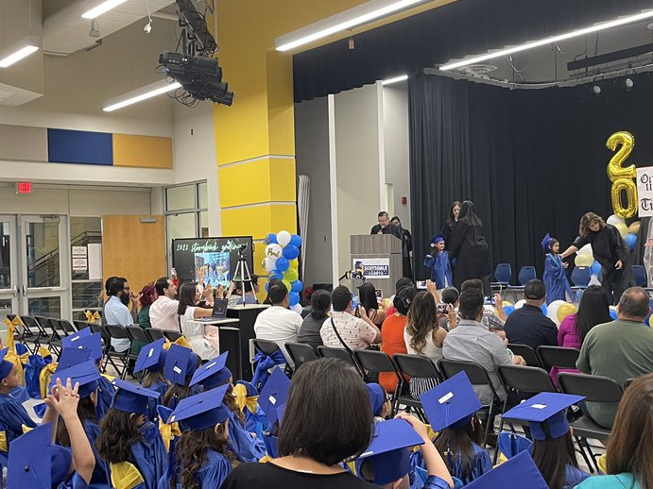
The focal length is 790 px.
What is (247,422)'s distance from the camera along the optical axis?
4.51 meters

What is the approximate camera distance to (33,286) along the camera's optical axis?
14501 millimetres

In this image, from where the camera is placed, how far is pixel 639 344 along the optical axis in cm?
431

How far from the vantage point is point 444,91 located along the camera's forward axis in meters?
15.0

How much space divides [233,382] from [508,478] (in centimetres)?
650

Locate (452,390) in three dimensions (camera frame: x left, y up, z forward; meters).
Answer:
(-0.42, -0.49, 2.64)

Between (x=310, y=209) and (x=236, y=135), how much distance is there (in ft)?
8.59

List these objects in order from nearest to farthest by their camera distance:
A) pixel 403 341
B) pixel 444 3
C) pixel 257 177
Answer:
pixel 403 341
pixel 444 3
pixel 257 177

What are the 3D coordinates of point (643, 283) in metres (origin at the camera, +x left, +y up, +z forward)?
(-4.81, -0.60, 12.01)

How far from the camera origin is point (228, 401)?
3704mm

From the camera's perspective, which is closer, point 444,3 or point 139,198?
point 444,3

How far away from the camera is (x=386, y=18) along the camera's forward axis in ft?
35.2

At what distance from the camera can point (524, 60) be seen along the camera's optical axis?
1569 cm

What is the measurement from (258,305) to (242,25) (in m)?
5.42

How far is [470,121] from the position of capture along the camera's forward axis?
15.6 metres

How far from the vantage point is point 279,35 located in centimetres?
1190

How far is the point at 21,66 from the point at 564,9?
296 inches

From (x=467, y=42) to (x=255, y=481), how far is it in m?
8.79

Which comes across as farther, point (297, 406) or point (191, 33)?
point (191, 33)

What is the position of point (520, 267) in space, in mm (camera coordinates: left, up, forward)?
(-4096, -496, 16732)

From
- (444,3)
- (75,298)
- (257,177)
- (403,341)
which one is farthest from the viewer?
(75,298)

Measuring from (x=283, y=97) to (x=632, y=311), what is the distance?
9012mm

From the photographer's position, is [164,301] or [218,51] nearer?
[164,301]
